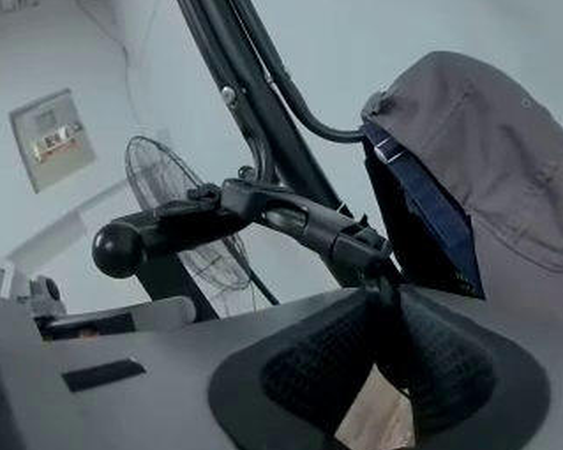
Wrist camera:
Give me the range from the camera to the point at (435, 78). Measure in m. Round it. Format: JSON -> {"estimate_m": 0.14}
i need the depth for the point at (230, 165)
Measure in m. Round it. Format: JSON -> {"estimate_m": 1.50}
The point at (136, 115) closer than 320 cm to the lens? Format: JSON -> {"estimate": true}
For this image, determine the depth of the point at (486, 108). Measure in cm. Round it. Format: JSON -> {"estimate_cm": 13}
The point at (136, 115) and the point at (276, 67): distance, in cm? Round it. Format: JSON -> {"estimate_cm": 254}
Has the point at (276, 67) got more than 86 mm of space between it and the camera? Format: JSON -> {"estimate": true}
